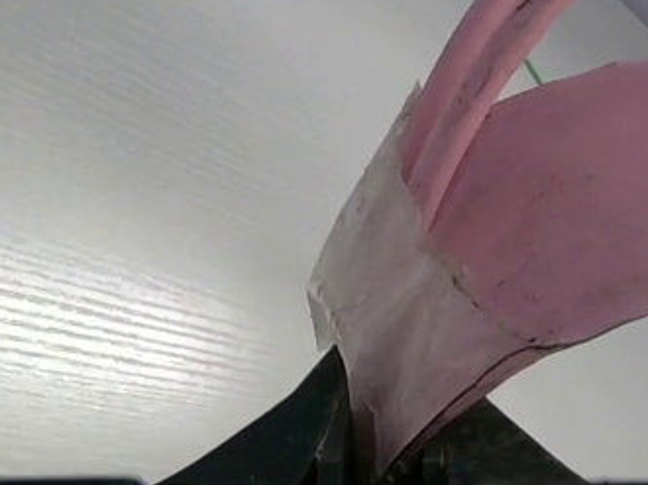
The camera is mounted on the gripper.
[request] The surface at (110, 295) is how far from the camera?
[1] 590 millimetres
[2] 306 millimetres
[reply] 2
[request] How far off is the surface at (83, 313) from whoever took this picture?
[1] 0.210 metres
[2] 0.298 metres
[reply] 2
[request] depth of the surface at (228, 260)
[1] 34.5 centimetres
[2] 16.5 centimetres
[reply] 1
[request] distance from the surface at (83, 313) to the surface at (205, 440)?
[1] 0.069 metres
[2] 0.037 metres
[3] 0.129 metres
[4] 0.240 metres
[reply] 1
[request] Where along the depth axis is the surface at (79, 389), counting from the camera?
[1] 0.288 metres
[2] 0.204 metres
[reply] 1
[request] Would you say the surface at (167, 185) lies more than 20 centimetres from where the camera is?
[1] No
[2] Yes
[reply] 2
